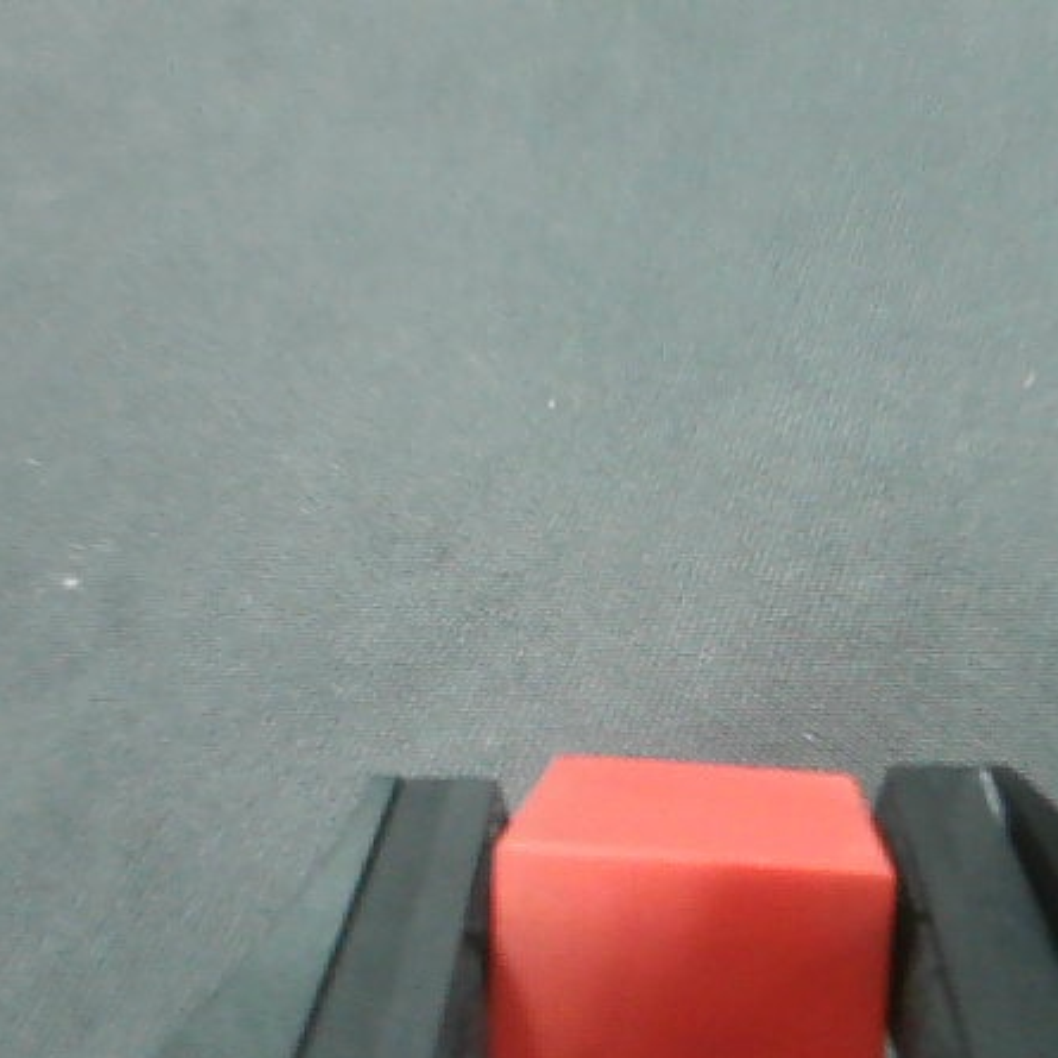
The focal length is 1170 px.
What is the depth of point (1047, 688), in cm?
30.3
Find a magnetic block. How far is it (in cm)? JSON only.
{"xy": [695, 914], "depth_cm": 9.6}
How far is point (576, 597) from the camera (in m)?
0.320
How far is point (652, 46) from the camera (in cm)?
43.0
